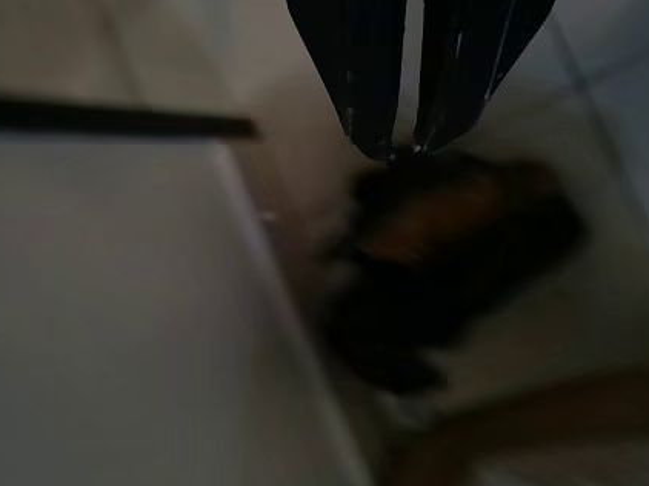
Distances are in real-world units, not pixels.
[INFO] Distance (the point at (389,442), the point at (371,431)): 3.4cm.
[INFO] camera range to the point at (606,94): 57.7cm.
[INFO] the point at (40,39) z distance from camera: 74.8cm.
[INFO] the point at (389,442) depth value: 76.2cm.
